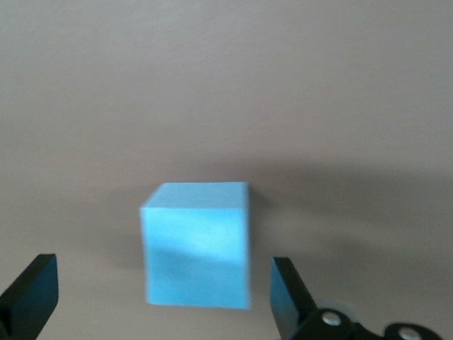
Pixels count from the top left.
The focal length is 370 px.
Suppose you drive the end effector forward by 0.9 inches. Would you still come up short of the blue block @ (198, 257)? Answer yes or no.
Yes

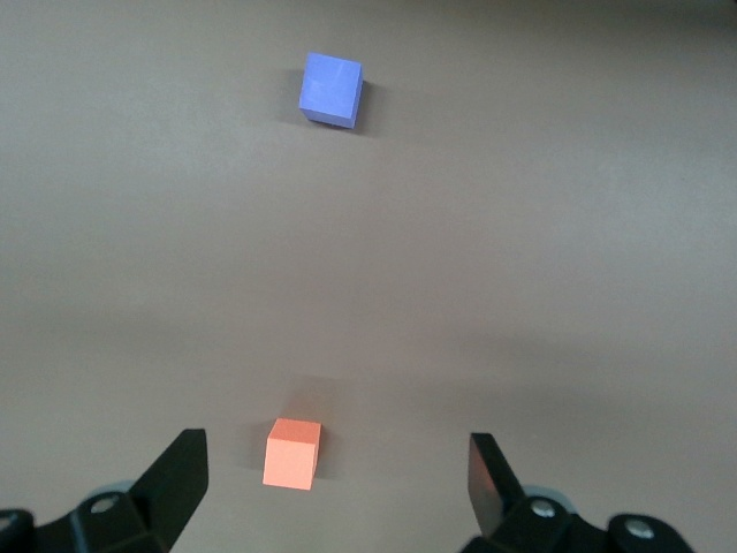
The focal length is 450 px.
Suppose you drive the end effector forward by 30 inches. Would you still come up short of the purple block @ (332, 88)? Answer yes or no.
No

